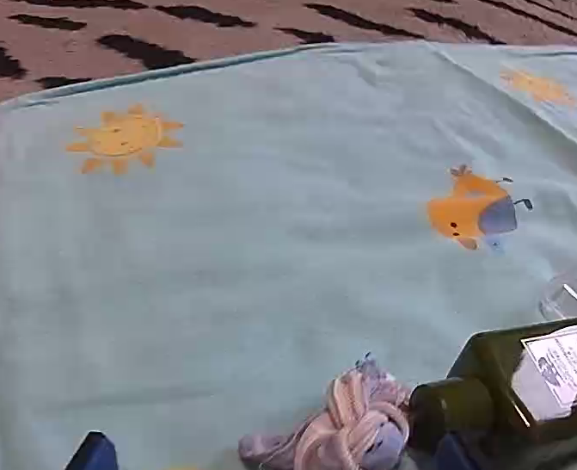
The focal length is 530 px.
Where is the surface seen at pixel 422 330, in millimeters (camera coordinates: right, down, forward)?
(46, 32, 176)

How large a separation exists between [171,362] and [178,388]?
0.034 ft

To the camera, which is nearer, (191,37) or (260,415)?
(260,415)

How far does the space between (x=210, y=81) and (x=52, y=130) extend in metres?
0.10

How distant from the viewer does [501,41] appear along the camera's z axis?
16.31 inches

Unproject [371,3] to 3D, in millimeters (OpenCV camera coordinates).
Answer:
(79, -223, 469)

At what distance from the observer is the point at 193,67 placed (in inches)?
13.04

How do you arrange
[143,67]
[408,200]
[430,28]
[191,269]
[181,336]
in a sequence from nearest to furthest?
[181,336], [191,269], [408,200], [143,67], [430,28]

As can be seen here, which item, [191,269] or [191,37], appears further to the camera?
[191,37]

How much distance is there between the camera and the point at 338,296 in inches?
7.37

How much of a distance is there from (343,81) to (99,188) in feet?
0.55

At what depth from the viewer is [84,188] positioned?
23.3cm

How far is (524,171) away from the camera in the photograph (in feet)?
0.84

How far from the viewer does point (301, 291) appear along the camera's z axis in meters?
0.19

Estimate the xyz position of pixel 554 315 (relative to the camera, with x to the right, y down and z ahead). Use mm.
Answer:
(102, 28, 184)

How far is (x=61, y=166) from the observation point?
0.25 meters

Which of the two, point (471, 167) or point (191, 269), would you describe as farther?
point (471, 167)

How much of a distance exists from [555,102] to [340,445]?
0.30 m

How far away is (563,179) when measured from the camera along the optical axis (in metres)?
0.25

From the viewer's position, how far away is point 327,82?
1.046 ft

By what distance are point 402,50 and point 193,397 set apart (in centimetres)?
30.2

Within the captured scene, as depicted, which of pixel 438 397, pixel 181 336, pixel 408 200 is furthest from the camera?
pixel 408 200

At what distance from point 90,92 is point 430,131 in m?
0.21
